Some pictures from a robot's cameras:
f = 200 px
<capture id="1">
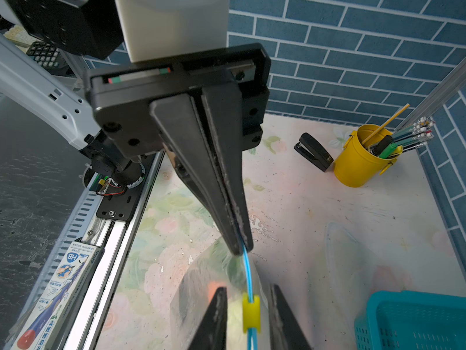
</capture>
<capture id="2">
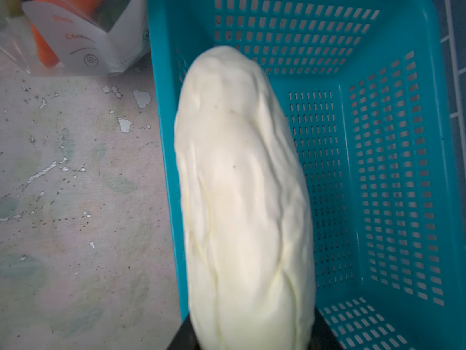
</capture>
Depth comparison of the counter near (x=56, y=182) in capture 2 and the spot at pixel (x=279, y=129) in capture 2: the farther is the counter near (x=56, y=182) in capture 2.
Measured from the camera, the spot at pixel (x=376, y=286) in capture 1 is 38 centimetres away.
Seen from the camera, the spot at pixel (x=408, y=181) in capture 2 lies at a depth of 21 centimetres.
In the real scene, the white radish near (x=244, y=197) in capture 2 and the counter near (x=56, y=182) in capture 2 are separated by 26 centimetres, point to point.
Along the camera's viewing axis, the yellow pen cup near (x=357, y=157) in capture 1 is 42 centimetres out.
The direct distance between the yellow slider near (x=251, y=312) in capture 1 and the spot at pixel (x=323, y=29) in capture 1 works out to 56 centimetres.
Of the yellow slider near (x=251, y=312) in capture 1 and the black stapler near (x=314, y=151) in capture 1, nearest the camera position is the yellow slider.
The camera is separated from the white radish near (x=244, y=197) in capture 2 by 6 centimetres.
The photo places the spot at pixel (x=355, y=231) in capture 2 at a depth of 27 centimetres.
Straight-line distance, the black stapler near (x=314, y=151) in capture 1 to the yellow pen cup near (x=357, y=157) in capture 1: 10 centimetres.
